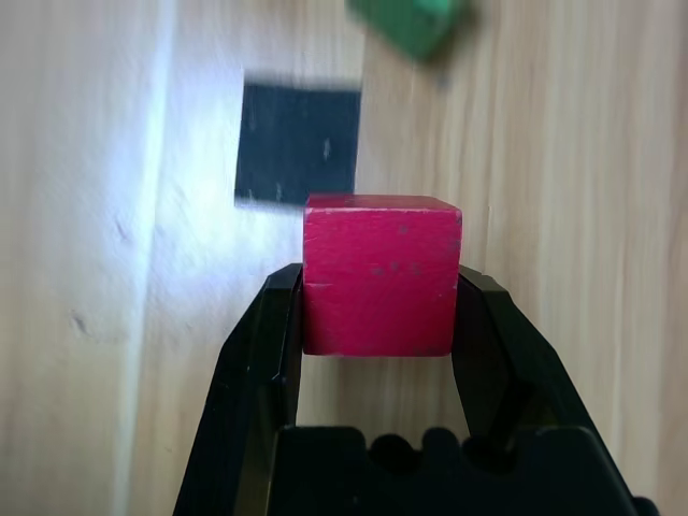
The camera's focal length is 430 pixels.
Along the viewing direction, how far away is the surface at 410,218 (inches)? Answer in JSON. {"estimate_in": 4.2}
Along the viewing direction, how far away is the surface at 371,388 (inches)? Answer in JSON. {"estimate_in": 6.8}
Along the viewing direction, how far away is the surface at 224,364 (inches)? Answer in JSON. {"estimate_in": 3.2}
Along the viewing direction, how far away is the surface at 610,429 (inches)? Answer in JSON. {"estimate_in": 6.8}
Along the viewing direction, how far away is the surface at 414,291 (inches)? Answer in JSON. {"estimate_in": 4.4}
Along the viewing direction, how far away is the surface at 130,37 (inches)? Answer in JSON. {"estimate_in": 7.0}
